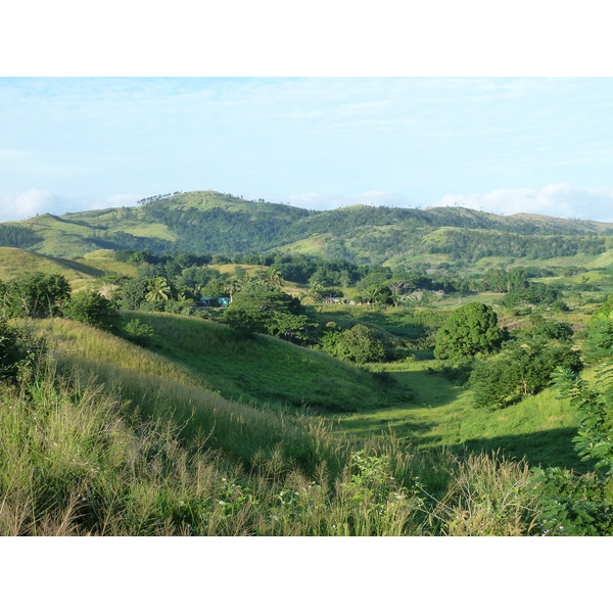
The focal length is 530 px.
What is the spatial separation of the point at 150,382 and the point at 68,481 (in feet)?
18.3

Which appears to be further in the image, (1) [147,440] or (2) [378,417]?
(2) [378,417]

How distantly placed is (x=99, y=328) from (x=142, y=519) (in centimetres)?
2785

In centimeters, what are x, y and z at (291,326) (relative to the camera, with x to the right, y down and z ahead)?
(-159, 213, 5659)

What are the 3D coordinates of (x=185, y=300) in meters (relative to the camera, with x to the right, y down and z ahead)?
(-16.29, -0.76, 71.06)

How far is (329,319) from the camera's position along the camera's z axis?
7088 centimetres

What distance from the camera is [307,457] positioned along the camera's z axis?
21.2 feet

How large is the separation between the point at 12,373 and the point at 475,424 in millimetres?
18484

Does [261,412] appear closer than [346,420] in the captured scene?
Yes

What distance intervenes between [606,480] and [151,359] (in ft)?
66.9

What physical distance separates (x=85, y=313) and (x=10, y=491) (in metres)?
28.0

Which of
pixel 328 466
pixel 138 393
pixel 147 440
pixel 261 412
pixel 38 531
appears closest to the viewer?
pixel 38 531

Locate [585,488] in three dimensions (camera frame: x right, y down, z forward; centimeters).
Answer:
(212, 138, 401)

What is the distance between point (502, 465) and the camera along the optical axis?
17.2 ft

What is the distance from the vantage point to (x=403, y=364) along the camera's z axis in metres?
51.4

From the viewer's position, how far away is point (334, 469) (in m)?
6.08

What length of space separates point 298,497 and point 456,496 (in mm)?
1797

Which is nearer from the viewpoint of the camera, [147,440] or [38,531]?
[38,531]

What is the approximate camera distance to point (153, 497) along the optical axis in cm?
367

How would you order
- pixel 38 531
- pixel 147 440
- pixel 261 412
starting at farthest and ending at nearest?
pixel 261 412, pixel 147 440, pixel 38 531

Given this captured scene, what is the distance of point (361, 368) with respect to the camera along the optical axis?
42938 millimetres

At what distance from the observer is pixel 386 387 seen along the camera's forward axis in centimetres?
3878

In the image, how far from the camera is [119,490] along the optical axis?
3.81 meters
